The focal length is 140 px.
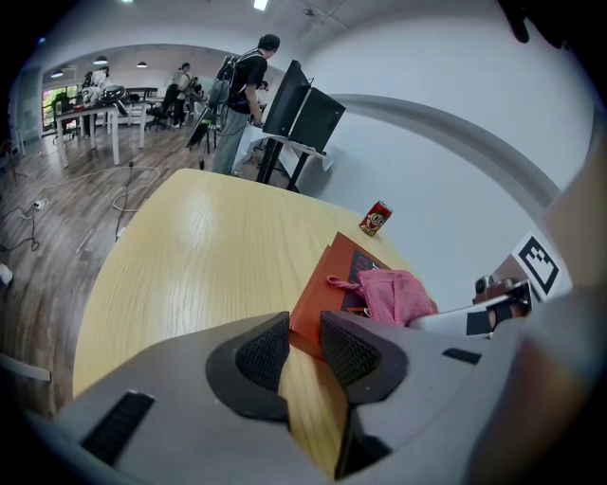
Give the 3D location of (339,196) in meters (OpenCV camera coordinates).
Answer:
(0.361, -0.460, 1.414)

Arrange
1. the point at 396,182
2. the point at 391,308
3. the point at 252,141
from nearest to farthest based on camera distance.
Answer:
1. the point at 391,308
2. the point at 396,182
3. the point at 252,141

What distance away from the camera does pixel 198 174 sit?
0.788 feet

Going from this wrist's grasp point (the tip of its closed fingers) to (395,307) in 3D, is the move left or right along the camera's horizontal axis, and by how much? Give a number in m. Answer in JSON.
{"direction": "right", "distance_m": 0.079}

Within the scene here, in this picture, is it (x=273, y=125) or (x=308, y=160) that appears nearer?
(x=273, y=125)

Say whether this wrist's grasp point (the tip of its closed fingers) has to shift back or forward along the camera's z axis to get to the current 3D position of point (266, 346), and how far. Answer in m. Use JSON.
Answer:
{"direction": "back", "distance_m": 0.031}

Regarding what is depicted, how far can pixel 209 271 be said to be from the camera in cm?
13.1

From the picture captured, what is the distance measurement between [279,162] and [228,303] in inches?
134.91

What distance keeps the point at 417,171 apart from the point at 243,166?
240.1cm

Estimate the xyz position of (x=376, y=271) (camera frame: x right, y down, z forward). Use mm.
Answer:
(84, 36, 154)

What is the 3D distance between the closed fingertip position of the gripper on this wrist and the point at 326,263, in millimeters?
61

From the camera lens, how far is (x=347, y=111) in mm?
1331

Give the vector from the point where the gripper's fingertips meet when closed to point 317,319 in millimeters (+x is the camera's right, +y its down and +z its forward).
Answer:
(3, 12, -1)

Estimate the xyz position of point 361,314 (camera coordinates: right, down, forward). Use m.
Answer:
(0.058, 0.074, 0.129)

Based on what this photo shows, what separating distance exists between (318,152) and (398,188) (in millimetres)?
795

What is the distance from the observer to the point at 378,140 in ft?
3.347

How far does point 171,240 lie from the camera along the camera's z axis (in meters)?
0.130

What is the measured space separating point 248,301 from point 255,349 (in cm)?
6.5

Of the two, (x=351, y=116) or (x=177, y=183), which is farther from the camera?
(x=351, y=116)

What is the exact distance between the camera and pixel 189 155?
1670 millimetres

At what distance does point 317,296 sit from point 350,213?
0.356 metres

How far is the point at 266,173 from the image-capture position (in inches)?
71.73

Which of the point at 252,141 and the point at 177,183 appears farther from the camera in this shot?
the point at 252,141

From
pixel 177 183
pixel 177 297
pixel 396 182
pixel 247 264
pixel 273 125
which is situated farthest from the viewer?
pixel 396 182

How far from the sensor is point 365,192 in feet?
3.740

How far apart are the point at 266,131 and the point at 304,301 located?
0.966 m

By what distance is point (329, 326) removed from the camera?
0.322 feet
